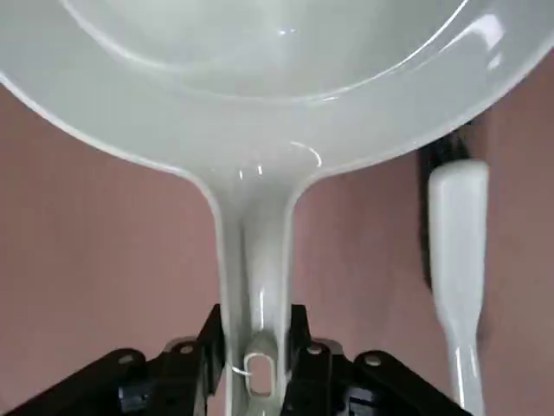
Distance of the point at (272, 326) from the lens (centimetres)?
14.0

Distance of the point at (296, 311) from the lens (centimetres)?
13.8

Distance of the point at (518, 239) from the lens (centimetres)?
29.3

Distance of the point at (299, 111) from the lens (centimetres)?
14.7

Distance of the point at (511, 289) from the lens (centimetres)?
31.5

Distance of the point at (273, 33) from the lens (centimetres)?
14.8

